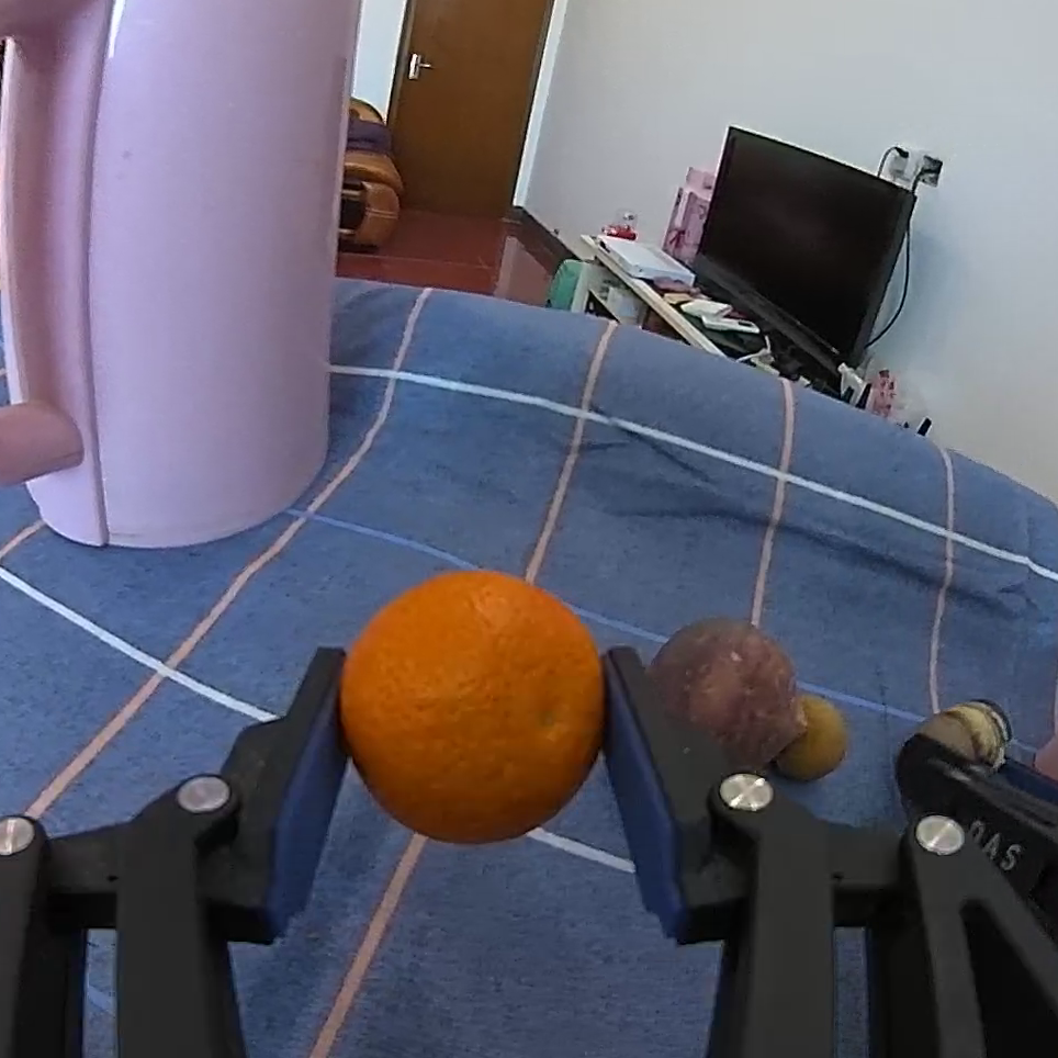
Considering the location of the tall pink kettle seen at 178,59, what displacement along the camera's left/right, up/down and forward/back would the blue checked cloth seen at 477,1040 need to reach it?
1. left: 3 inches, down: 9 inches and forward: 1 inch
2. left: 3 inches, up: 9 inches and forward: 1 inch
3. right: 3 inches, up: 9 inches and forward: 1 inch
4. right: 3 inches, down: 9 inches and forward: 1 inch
2
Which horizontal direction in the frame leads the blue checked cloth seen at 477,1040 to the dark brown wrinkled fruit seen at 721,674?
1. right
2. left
1
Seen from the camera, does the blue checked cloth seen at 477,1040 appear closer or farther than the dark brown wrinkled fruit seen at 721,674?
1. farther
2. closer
2
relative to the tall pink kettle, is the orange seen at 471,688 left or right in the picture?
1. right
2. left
1
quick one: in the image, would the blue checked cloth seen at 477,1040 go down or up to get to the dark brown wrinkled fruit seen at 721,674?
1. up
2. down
1
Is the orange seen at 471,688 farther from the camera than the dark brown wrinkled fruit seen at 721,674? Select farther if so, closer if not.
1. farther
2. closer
2
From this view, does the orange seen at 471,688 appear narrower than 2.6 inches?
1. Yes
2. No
1
